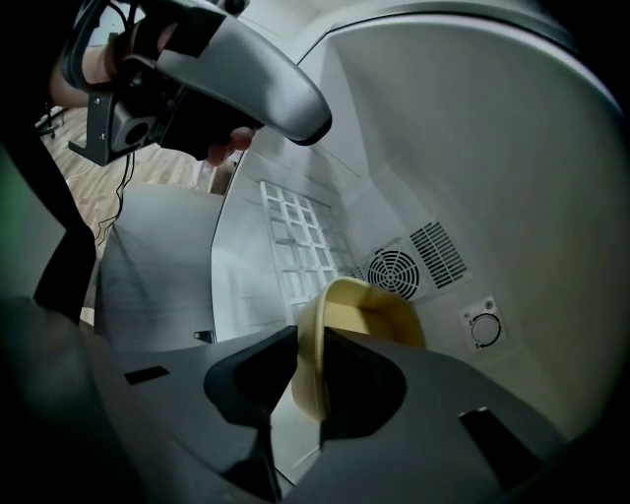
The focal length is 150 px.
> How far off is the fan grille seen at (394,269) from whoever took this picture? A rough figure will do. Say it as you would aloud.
Two hundred thirteen millimetres.
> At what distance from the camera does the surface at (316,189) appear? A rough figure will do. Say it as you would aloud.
Two hundred fifty-one millimetres.
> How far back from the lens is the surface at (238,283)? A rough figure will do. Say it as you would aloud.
Three hundred seven millimetres.
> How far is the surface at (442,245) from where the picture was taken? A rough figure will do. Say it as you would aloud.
One hundred sixty-nine millimetres.
